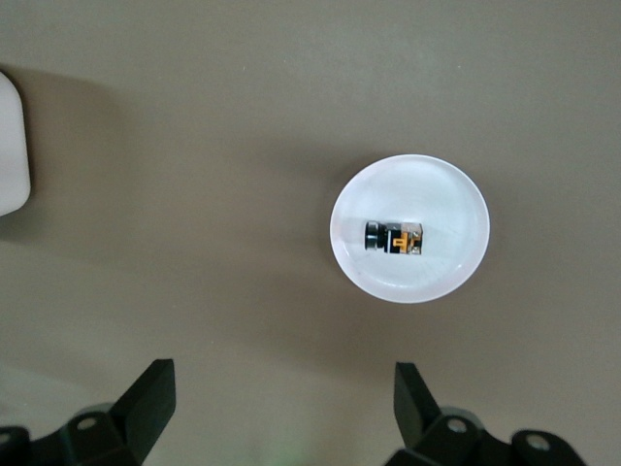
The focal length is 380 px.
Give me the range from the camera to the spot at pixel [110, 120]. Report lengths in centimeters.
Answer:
I'd say 48.8 cm.
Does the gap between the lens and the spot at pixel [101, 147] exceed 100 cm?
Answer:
no
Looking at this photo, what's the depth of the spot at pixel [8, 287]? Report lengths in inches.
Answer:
Around 23.9 in.
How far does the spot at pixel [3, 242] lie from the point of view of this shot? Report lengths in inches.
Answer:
Somewhere near 22.8 in.
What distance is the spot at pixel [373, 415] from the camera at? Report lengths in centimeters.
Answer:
The camera is 55.3 cm from the spot at pixel [373, 415].
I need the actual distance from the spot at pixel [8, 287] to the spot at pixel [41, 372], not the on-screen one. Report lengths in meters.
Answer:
They're about 0.162 m apart.
